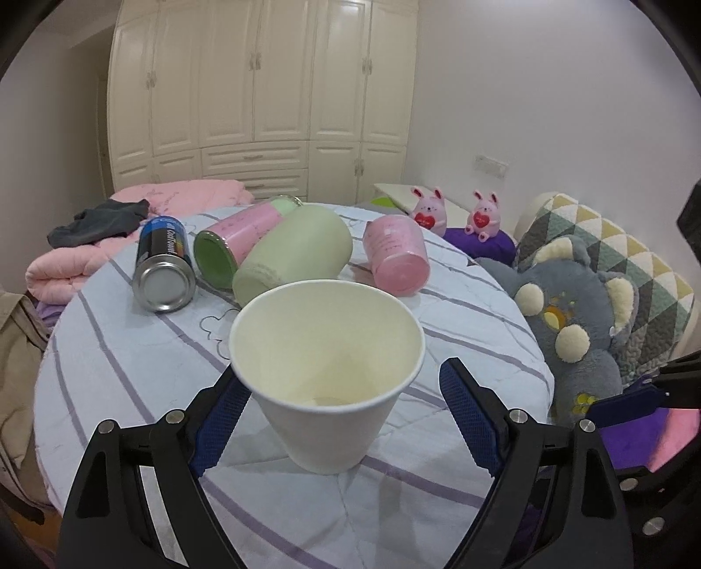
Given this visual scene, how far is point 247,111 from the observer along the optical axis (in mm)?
1496

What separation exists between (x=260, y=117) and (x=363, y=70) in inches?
32.81

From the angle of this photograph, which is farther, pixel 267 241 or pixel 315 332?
pixel 267 241

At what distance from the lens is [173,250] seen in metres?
0.209

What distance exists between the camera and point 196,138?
1.492 meters

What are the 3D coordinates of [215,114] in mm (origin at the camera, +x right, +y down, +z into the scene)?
(-894, -1204, 1435)

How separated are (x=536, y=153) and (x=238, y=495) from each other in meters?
1.353

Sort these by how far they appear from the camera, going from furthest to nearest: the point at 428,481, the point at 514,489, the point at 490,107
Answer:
the point at 490,107 → the point at 428,481 → the point at 514,489

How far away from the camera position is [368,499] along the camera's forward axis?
0.109 meters

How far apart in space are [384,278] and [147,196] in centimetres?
132.5

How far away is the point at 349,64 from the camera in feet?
4.769

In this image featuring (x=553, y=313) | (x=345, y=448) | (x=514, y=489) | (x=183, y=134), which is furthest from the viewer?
(x=183, y=134)

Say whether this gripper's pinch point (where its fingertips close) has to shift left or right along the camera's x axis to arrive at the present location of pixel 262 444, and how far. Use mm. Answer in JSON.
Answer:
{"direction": "left", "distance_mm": 48}

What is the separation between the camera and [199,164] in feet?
5.268

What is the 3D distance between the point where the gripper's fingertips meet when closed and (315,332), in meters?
0.019

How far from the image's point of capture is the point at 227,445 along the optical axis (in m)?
0.128

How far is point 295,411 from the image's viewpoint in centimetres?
7.0

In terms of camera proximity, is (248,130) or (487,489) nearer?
(487,489)

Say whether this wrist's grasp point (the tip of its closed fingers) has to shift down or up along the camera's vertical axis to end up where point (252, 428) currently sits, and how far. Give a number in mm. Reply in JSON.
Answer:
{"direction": "down", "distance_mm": 50}

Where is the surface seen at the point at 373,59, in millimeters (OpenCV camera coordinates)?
(213, -1680, 1453)

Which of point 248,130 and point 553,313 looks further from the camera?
point 248,130

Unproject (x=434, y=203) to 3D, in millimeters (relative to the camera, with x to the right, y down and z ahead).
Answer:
(243, -225, 675)

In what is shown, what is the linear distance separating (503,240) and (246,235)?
0.844 m

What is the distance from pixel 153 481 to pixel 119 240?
0.910 m

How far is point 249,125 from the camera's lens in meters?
1.559

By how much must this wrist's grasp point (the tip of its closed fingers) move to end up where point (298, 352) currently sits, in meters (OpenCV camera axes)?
(-0.023, -0.002, 0.000)

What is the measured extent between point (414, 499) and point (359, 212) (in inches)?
16.80
